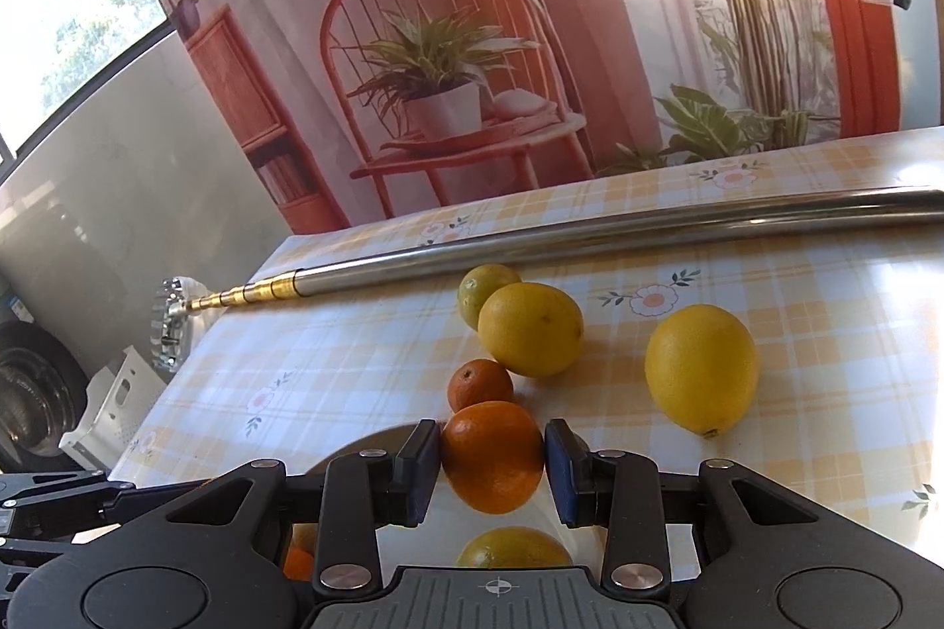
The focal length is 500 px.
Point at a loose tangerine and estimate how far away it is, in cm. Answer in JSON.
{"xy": [478, 385], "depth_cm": 26.8}
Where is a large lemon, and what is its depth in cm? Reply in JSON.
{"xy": [531, 330], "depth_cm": 26.4}
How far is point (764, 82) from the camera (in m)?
0.56
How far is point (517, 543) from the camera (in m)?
0.17
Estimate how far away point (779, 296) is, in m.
0.26
